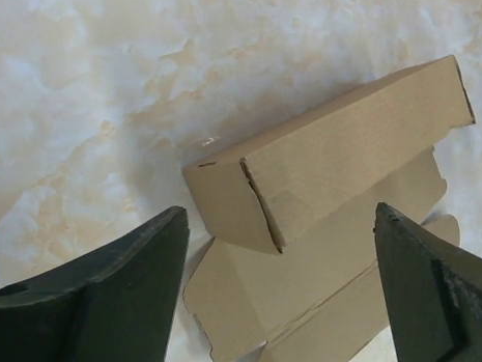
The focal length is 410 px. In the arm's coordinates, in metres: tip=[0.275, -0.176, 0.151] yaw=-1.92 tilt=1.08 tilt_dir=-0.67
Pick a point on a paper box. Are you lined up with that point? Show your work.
Paper box: at (265, 189)
Spot straight below the gripper: (177, 215)
Offset right in the picture ≈ 0.013 m
Offset up in the picture ≈ 0.012 m
Picture right, in the arm's axes = (cos(yaw), sin(yaw)) = (cos(-1.92), sin(-1.92)) = (-0.342, -0.940)
Picture up, in the arm's axes = (-sin(yaw), cos(yaw)) = (0.940, -0.342)
Move = offset right · picture right + offset up · picture up = 0.013 · (-0.342, -0.940) + 0.012 · (0.940, -0.342) = (0.007, -0.016) m
Goal = tip + move = (0.275, -0.176) + (0.007, -0.016) = (0.282, -0.192) m
Distance to move = √(0.007² + (-0.016)²) = 0.017 m
Lined up (within 0.02 m)? 0.017 < 0.02, so yes
